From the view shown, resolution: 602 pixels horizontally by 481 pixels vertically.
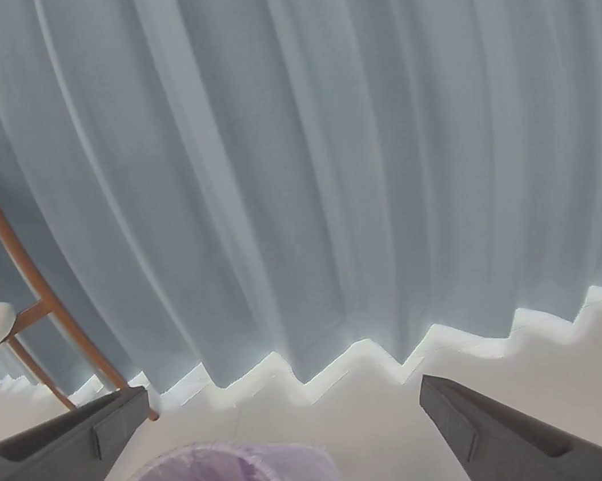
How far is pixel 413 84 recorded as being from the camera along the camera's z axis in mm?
374

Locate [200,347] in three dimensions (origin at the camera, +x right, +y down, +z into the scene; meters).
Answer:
(-0.212, 0.228, 0.584)

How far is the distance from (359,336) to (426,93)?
20.33 inches

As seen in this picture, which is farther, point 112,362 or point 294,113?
point 112,362

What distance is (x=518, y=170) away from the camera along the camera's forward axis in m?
0.398

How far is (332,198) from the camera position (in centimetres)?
49.5

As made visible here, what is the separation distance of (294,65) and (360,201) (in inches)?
9.17

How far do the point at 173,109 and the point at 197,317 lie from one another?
396 mm

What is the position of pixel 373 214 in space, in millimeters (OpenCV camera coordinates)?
(114, -41, 457)

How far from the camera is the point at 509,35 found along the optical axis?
12.18 inches

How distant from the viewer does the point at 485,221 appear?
44.0cm

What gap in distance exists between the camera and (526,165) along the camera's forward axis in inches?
15.54

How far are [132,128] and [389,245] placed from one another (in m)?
0.466

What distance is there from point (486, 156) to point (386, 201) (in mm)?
169

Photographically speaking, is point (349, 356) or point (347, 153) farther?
point (349, 356)

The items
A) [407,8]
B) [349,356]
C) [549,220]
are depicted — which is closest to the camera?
[407,8]

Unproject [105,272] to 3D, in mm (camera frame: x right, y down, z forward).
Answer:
(-407, 66, 538)

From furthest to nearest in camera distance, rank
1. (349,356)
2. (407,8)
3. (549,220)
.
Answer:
(349,356) → (549,220) → (407,8)

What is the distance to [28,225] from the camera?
1.430ft

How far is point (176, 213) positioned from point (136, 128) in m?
0.164

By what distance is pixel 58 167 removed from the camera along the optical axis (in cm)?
44.6

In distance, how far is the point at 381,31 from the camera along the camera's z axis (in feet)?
1.095
